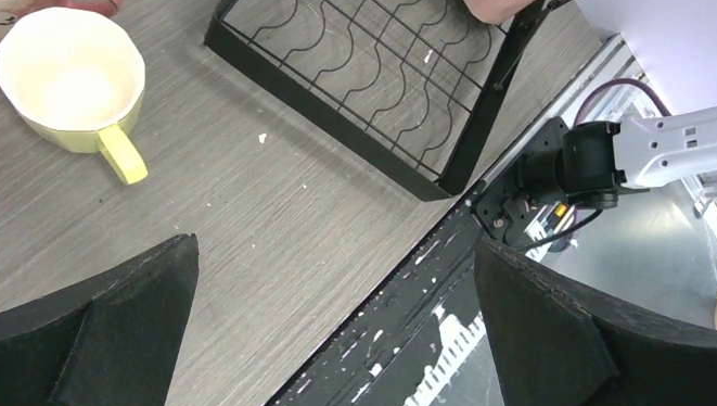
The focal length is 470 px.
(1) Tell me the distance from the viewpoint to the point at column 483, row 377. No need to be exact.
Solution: It's roughly 0.54 metres from the lens.
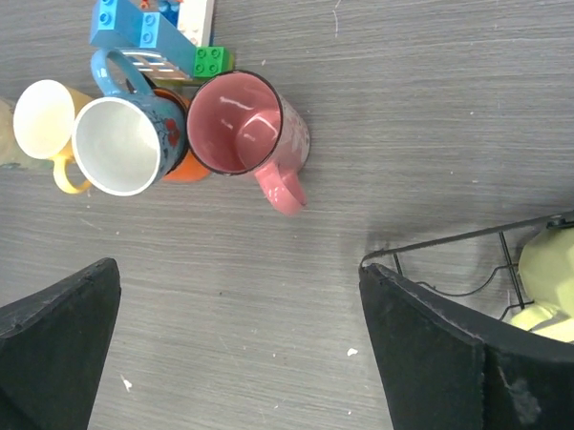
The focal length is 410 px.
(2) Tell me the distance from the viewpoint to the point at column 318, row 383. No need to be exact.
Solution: It's roughly 0.43 metres from the lens.
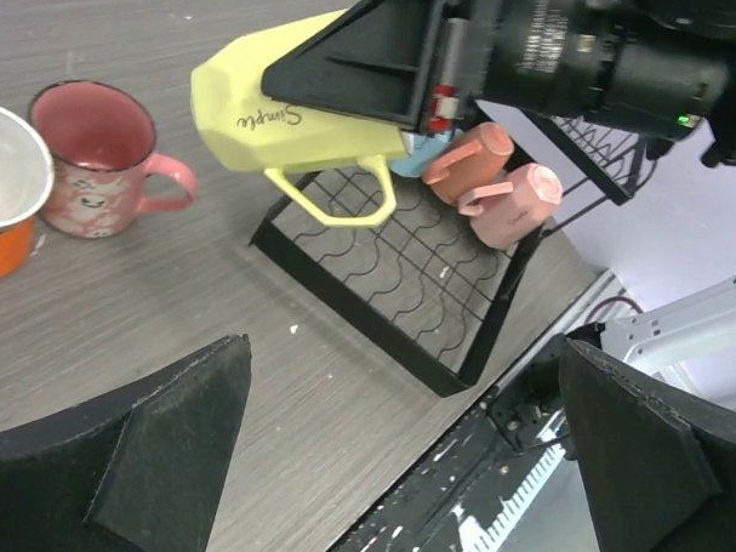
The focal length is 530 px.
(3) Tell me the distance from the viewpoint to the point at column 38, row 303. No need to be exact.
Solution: It's roughly 0.46 metres from the lens.
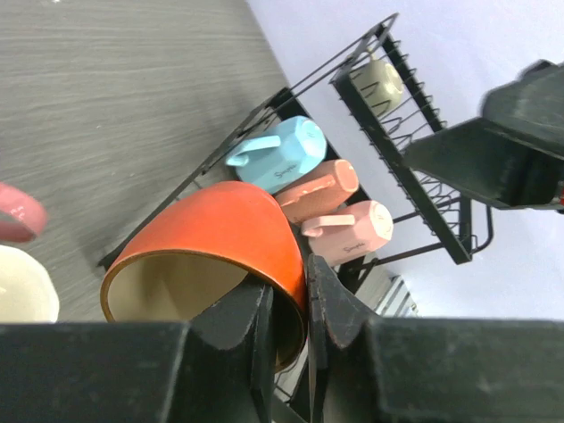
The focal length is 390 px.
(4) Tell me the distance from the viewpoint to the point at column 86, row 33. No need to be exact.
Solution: It's roughly 0.47 metres from the lens.
